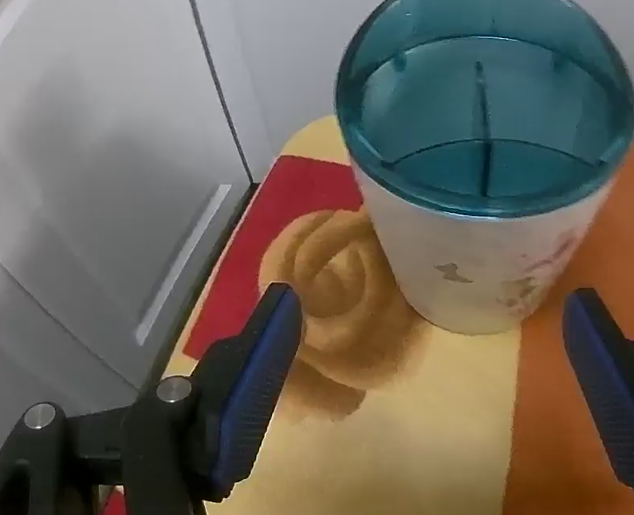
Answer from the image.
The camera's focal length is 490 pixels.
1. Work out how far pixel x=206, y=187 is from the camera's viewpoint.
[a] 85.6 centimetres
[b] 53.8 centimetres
[a] 85.6 centimetres
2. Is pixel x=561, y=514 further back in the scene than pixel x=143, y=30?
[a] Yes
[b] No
[b] No
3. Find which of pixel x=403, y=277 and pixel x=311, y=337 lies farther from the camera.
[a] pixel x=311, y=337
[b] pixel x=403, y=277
[a] pixel x=311, y=337
